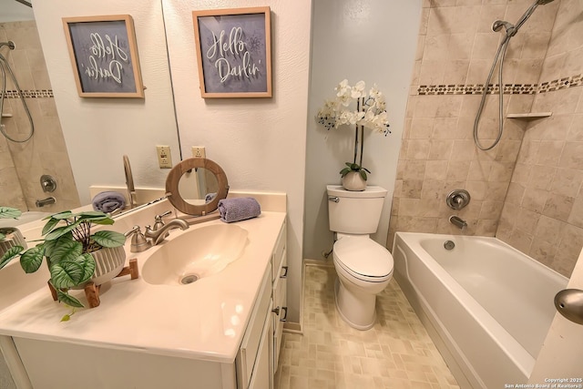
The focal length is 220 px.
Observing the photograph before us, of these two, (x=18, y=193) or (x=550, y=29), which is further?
(x=550, y=29)

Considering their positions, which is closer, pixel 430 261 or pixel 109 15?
pixel 109 15

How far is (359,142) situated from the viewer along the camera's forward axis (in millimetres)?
1689

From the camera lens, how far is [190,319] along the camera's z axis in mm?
475

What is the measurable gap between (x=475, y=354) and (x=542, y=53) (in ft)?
6.19

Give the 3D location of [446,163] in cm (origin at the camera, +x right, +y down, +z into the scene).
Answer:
(119, -24, 165)

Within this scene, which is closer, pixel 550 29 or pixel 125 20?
pixel 125 20

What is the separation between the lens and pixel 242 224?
3.25ft

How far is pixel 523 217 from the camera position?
150 cm

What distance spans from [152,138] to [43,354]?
2.66 feet

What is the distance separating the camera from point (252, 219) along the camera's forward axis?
105 centimetres

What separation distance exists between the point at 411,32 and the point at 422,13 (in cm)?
11

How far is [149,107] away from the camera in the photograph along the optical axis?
3.18ft

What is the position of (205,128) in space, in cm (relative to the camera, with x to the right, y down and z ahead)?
(-44, -33, 109)

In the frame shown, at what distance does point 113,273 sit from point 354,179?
1.42 metres

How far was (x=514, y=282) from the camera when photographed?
4.83 feet

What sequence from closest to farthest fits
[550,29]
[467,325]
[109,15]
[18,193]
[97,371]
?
1. [97,371]
2. [18,193]
3. [109,15]
4. [467,325]
5. [550,29]

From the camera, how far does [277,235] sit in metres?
0.89

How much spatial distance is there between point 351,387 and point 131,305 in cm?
112

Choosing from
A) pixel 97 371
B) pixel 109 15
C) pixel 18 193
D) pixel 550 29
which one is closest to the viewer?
pixel 97 371

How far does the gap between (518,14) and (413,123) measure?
2.83ft

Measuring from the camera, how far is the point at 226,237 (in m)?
0.98

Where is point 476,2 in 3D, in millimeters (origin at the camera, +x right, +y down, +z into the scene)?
(1193, -1236, 1388)
